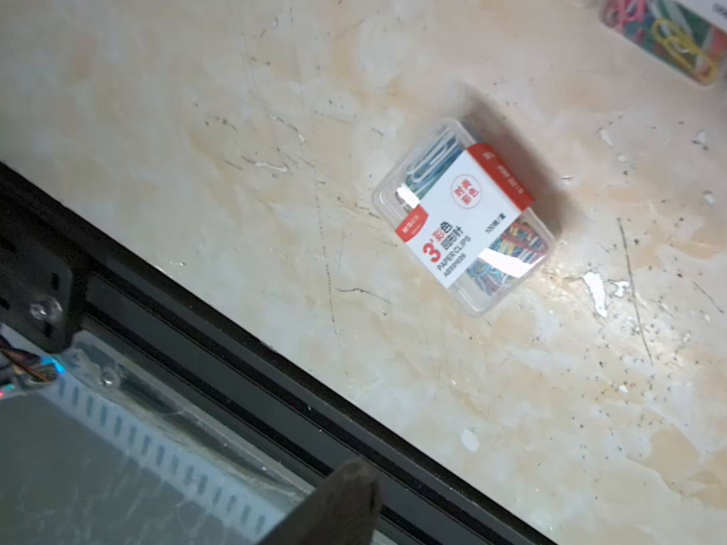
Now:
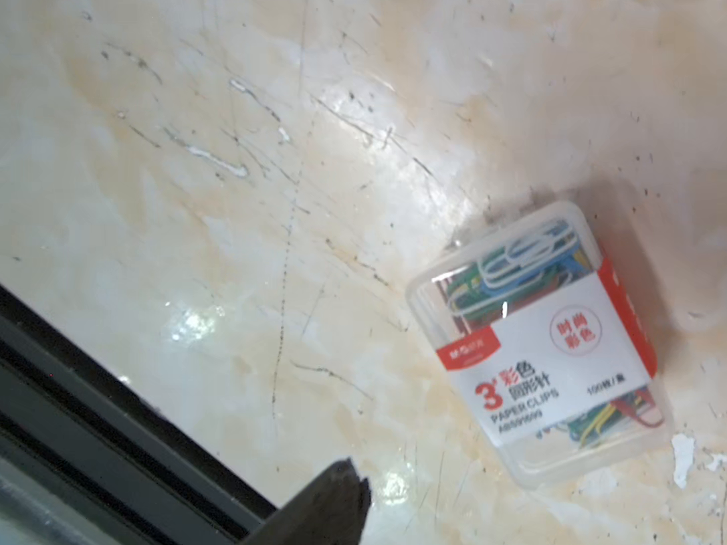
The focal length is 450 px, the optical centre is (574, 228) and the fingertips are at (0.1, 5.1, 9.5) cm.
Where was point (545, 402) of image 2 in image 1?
[464, 247]
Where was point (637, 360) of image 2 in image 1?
[508, 201]
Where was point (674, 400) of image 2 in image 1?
[576, 247]
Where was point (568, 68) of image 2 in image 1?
[439, 42]
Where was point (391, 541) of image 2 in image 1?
[427, 413]
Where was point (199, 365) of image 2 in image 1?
[287, 307]
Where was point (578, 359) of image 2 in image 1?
[473, 210]
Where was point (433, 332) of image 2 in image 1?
[394, 222]
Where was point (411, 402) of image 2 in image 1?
[413, 298]
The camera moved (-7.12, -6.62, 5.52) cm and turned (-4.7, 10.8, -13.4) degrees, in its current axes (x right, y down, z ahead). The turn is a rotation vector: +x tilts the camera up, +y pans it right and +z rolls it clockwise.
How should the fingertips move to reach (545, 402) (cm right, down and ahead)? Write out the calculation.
Same point in image 1: (464, 247)
Lens distortion: small
With the camera's turn undone = (464, 247) rotated by (4.7, -10.8, 13.4) degrees = (372, 172)
Disparity in y = 172 − 402 = -230 px
Pixels from centre = 172 − 228 = -56 px
Depth = (focal length × move down − pixels from centre × move ahead) / disparity = (450 × (-6.62) − (-56) × 5.52) / (-230) = (-2979 − (-309.12)) / (-230) = -2669.88 / (-230) = 11.6 cm
Right of the camera ≈ -0.7 cm
Down from the camera ≈ 4.2 cm
Offset = (right, down, depth) − fingertips = (-0.7, 4.2, 11.6) − (0.1, 5.1, 9.5) = (-0.8, -0.9, 2.1) cm
Between the fingers? no
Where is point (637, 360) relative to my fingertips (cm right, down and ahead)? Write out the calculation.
Same point in image 1: (508, 201)
Lens distortion: small
With the camera's turn undone = (508, 201) rotated by (4.7, -10.8, 13.4) degrees = (431, 136)
Disparity in y = 136 − 360 = -224 px
Pixels from centre = 136 − 228 = -92 px
Depth = (focal length × move down − pixels from centre × move ahead) / disparity = (450 × (-6.62) − (-92) × 5.52) / (-224) = (-2979 − (-507.84)) / (-224) = -2471.16 / (-224) = 11.0 cm
Right of the camera ≈ 1.6 cm
Down from the camera ≈ 3.0 cm
Offset = (right, down, depth) − fingertips = (1.6, 3.0, 11.0) − (0.1, 5.1, 9.5) = (1.5, -2.1, 1.5) cm
Between the fingers? no
